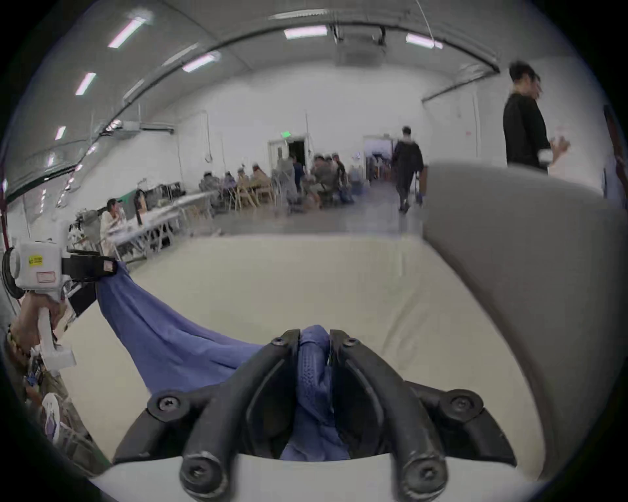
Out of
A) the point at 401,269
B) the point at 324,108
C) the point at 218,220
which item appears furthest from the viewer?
the point at 324,108

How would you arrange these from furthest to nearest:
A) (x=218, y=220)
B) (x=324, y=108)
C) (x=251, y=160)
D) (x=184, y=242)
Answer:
(x=251, y=160) > (x=324, y=108) > (x=218, y=220) > (x=184, y=242)

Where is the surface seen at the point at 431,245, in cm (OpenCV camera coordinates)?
(71.6, -3.6, 98.2)

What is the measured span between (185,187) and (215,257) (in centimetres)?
837.6

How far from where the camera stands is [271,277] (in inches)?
32.36

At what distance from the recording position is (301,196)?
3765 mm

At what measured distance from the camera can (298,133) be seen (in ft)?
19.239

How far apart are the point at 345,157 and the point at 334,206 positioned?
294.0 centimetres

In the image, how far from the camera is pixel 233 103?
5.305 meters

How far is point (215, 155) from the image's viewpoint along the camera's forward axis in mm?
6269

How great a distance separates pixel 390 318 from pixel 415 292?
0.192m

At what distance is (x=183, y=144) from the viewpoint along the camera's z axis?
6.017 m

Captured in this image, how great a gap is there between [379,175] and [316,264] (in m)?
6.664

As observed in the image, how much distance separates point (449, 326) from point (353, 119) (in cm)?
712.3

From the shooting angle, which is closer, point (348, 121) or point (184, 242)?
point (184, 242)

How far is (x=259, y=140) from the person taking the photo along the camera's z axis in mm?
6027

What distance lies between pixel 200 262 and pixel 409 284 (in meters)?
1.133

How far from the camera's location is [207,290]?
0.743 meters

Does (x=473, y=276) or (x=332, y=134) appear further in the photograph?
(x=332, y=134)

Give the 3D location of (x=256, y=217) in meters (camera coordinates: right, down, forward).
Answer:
(-1.289, -0.767, 4.015)

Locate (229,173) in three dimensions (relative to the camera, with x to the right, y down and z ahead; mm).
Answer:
(-3193, -2948, 6151)

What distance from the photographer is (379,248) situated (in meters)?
1.031

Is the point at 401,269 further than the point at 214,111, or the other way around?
the point at 214,111
